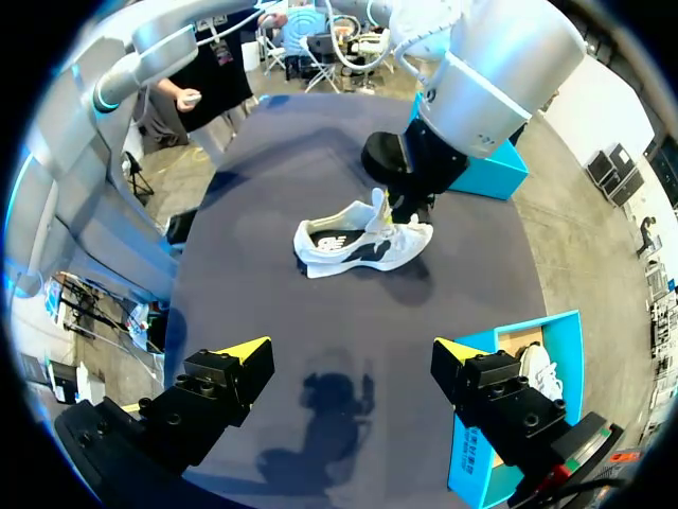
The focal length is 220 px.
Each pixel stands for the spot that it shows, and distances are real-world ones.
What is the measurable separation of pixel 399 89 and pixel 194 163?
9.316 ft

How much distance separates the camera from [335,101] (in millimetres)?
768

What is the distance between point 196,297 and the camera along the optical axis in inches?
16.05

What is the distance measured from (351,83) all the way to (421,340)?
3.424m

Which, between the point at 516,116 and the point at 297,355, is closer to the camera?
the point at 516,116

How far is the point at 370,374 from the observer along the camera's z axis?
378 mm

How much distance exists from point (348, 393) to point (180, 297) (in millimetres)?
428

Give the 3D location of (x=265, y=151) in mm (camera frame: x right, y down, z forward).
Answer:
(-280, -346, 606)

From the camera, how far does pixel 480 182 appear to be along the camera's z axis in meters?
0.536

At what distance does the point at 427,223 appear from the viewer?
0.274 meters

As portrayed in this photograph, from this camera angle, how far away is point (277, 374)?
36.5 centimetres

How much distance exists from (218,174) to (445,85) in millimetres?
660

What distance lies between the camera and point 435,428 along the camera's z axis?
332 millimetres

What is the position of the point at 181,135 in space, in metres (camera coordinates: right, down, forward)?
(-1.958, -1.427, 1.661)

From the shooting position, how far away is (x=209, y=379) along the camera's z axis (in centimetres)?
6.3

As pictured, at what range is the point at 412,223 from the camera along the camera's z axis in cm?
44.1

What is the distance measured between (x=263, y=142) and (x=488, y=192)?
740 millimetres

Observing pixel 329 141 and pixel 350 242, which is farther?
pixel 329 141

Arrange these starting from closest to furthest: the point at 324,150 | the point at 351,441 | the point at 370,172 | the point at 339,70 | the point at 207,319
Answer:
the point at 370,172 → the point at 351,441 → the point at 207,319 → the point at 324,150 → the point at 339,70

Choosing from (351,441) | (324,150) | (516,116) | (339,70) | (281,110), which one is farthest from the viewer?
(339,70)

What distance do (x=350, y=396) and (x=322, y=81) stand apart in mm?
3607

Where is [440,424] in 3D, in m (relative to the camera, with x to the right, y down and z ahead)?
(0.174, 0.331, 0.336)

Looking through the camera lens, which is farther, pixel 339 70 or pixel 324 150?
pixel 339 70
